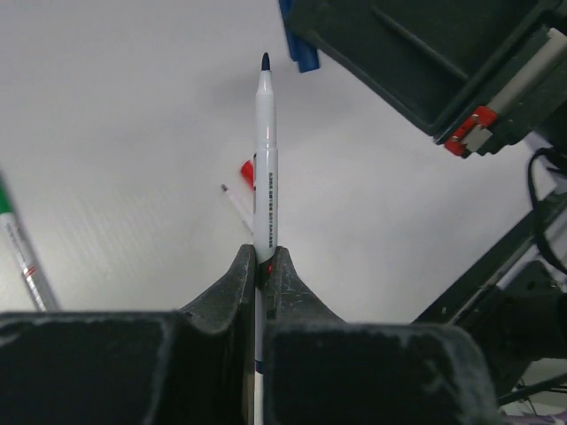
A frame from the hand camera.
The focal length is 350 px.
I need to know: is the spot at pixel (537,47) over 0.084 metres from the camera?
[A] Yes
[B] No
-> A
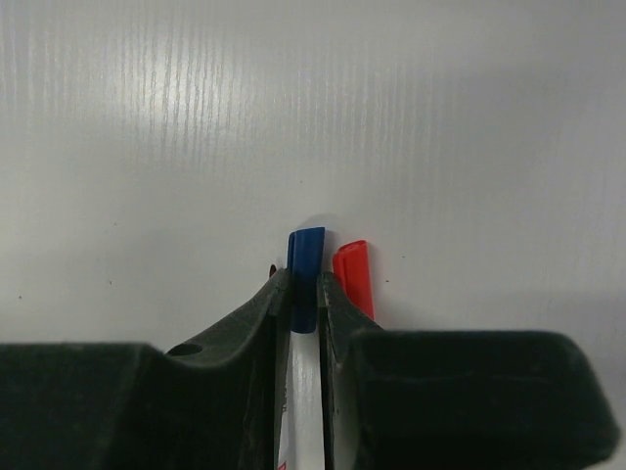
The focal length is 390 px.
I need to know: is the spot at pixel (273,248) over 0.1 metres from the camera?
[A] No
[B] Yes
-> B
